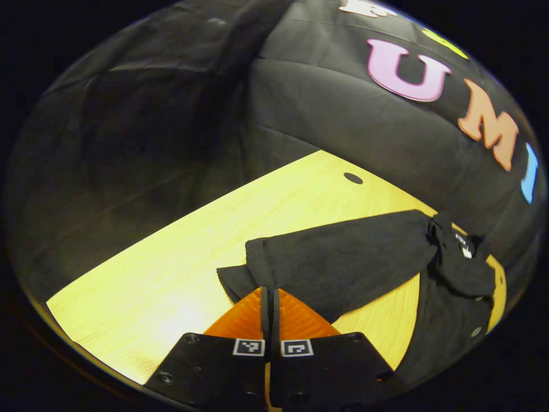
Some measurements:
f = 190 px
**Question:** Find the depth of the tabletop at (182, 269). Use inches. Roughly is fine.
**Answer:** 6 inches.

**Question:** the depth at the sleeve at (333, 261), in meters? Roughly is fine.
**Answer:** 0.19 meters.

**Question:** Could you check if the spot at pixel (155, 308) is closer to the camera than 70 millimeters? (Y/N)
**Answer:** N.

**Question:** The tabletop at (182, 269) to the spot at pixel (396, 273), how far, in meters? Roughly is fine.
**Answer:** 0.25 meters.

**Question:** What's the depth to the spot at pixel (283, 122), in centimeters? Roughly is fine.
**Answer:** 63 centimeters.

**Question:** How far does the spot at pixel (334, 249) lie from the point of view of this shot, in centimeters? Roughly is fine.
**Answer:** 20 centimeters.

